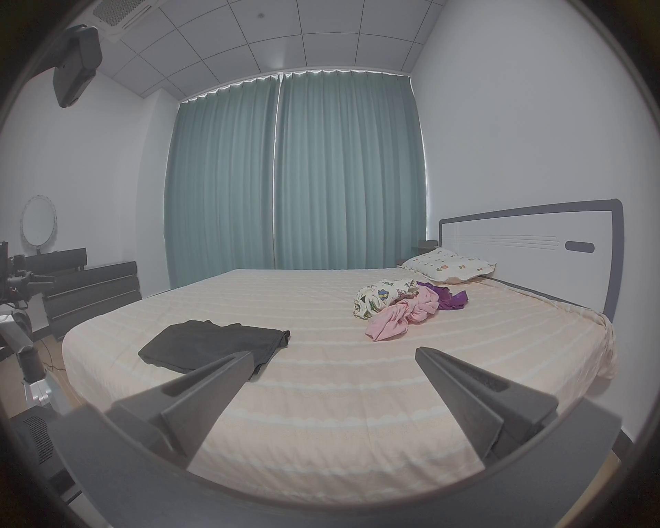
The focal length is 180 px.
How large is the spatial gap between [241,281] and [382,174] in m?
1.729

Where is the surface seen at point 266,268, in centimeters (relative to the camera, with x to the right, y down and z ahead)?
(-71.3, 4.3, 194.9)

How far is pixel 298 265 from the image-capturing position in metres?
1.940

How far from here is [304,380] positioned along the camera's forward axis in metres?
0.304

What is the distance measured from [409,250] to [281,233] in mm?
1460

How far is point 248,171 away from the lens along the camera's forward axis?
1.792 meters

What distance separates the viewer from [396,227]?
6.211 feet

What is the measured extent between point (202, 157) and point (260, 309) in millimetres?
2315

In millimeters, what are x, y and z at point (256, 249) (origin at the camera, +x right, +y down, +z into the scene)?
(-821, -174, 1924)

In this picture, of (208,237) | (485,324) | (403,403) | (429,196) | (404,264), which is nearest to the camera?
(403,403)

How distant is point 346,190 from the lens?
182.1cm

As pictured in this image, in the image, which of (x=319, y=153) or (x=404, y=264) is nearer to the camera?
(x=404, y=264)

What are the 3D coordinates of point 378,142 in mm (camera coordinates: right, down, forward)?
(551, -1365, 1725)

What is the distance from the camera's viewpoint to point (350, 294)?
2.791ft

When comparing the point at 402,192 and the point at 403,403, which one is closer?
the point at 403,403

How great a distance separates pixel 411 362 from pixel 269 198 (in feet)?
6.417

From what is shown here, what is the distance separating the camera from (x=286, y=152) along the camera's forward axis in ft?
5.774

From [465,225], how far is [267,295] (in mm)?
1487

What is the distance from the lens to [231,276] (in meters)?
1.340

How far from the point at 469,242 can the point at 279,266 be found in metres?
1.813

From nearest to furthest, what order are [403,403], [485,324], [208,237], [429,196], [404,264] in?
[403,403] → [485,324] → [404,264] → [429,196] → [208,237]

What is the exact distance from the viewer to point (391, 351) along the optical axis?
39.3cm
